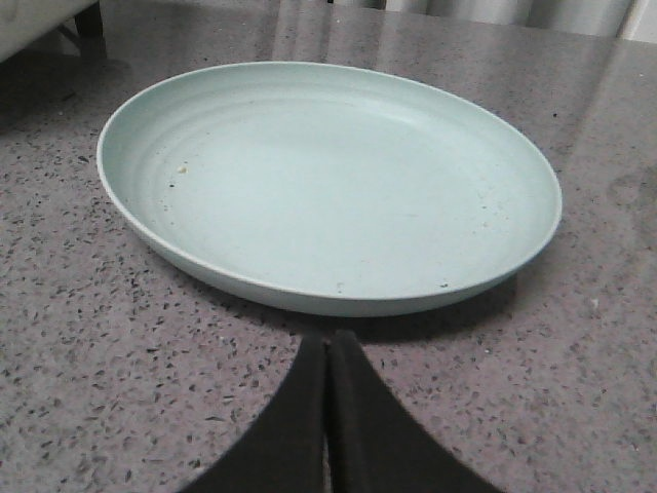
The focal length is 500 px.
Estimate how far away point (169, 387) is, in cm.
15.7
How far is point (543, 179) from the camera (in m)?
0.236
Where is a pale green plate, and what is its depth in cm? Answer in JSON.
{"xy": [306, 187], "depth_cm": 25.0}
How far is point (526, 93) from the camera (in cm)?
40.1
